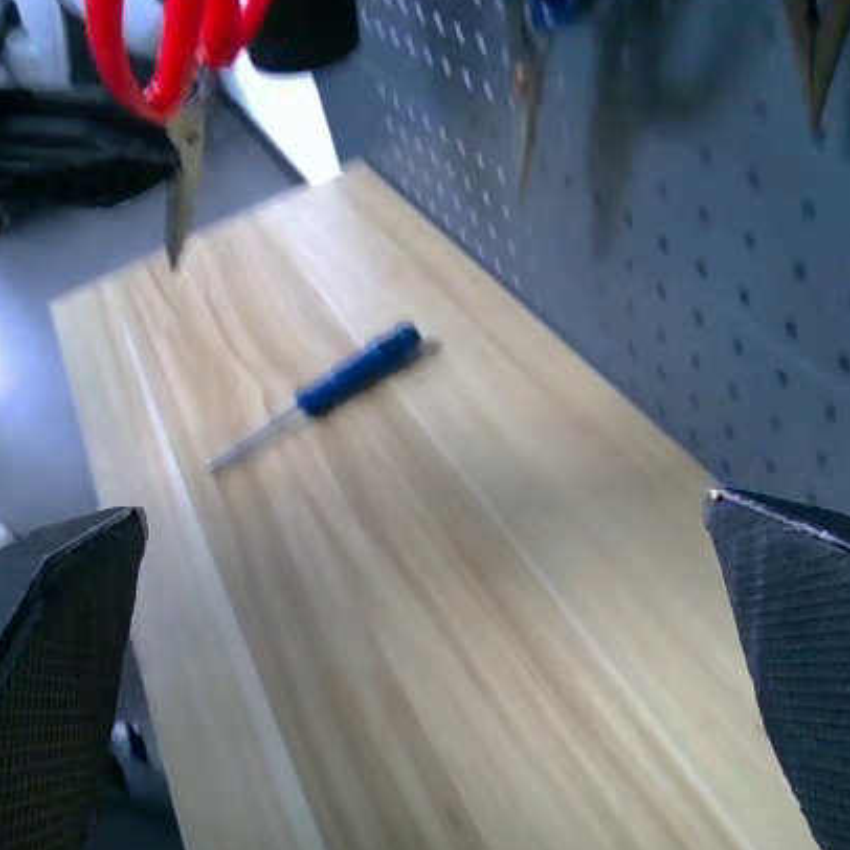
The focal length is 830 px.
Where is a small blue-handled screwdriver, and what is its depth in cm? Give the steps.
Position in the image: (390, 352)
Edge pixels: (210, 463), (419, 335)
Apparent span = √((419 − 210)² + (463 − 335)²) = 245 px
Real span ≈ 14.9 cm
Depth = focal length × real span ÷ apparent span = 830 × 14.9 ÷ 245 = 50.5 cm
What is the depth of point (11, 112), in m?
0.275
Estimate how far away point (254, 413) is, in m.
0.515
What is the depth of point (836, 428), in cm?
29.1
